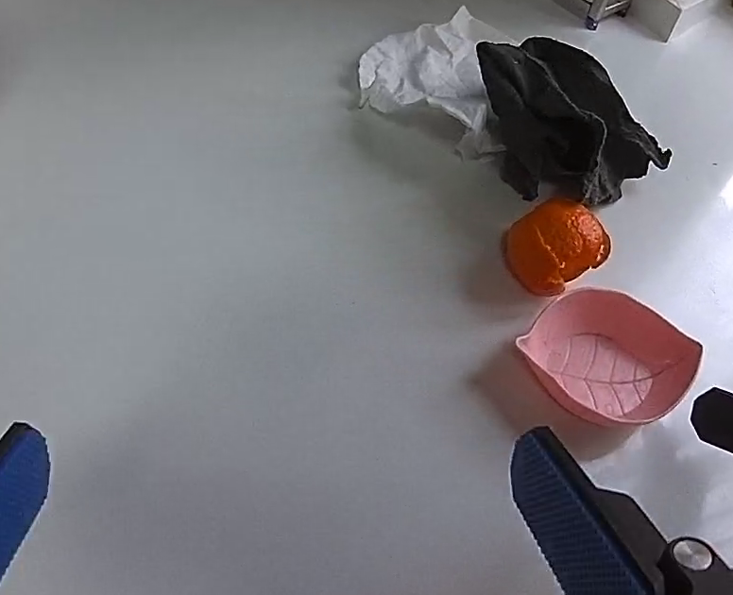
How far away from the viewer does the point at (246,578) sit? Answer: I'd estimate 17.9 centimeters.
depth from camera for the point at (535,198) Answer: It's roughly 29.5 centimeters from the lens.
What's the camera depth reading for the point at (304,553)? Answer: That's 18.8 centimeters.
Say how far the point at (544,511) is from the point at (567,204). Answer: Estimated: 17.8 centimeters.
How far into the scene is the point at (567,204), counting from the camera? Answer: Estimated at 24.9 centimeters.
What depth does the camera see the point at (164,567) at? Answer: It's 17.5 centimeters away.
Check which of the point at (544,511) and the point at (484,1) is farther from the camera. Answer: I think the point at (484,1).
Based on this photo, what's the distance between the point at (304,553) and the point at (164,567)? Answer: About 4.9 centimeters.
